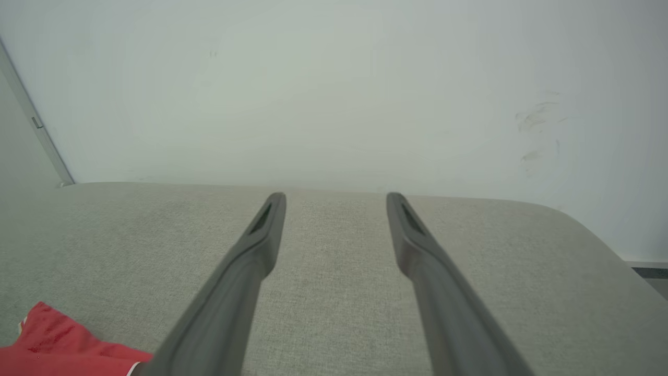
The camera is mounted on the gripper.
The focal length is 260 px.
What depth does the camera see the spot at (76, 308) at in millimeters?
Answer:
262
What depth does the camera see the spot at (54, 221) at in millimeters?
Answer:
423
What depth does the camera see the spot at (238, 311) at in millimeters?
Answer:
65
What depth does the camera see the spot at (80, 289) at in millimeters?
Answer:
286
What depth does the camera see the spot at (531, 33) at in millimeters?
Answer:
477
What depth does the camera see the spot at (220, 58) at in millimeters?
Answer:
592
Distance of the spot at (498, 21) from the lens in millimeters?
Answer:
479
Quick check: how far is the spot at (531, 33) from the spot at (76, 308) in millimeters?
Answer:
826
